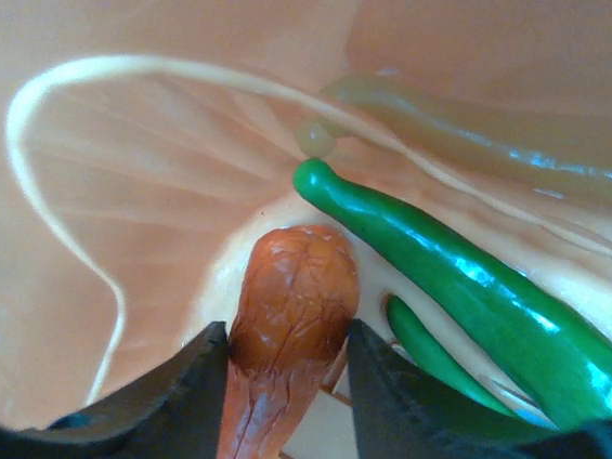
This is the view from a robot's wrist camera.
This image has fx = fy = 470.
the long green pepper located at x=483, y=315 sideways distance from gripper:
2.3 inches to the right
